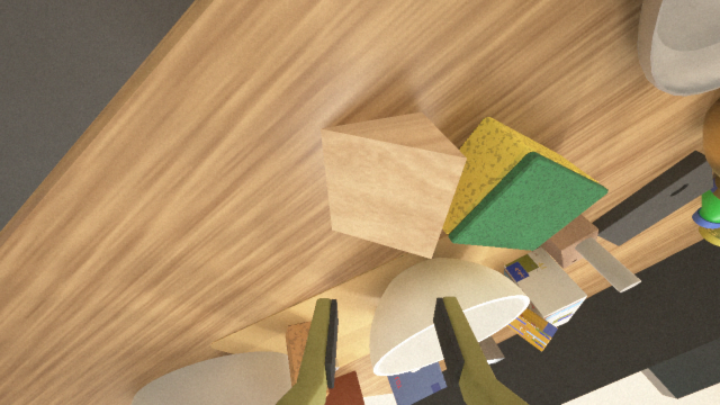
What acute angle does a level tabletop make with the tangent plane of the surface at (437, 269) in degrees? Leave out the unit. 51
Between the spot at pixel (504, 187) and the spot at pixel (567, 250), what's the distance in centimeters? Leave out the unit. 21.0
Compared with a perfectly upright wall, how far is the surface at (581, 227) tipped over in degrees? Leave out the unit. 0
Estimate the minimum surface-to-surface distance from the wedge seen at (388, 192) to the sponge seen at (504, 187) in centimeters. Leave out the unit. 1.0
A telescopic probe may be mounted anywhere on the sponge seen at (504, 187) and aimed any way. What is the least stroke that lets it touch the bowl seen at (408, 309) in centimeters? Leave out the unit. 3.0
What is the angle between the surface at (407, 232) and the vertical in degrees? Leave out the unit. 52
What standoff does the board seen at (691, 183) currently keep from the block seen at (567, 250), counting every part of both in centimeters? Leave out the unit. 1.4
